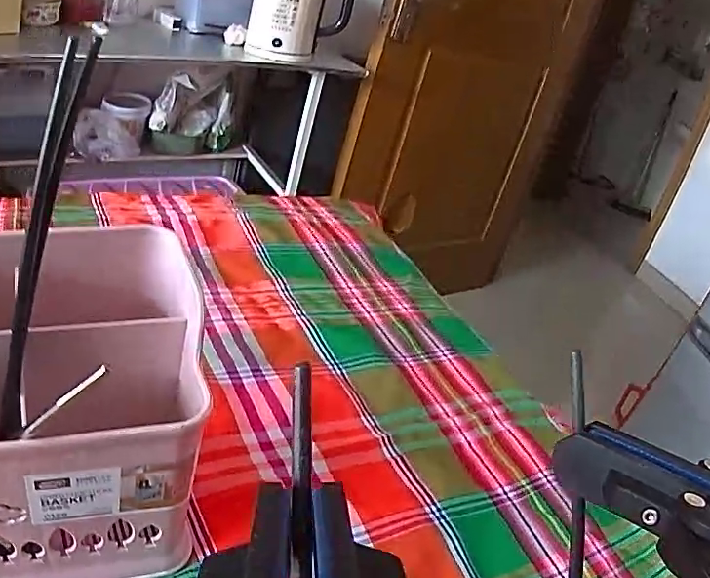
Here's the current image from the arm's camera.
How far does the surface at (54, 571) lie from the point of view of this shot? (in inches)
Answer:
Roughly 9.1 in.
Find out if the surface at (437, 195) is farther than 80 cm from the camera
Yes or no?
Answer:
yes
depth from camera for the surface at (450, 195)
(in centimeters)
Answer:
I'd say 173.3 cm.
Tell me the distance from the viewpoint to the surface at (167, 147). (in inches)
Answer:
Roughly 57.2 in.
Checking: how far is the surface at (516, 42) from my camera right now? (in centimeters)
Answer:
The depth is 151.6 cm.
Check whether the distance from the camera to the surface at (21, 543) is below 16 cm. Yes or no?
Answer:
no
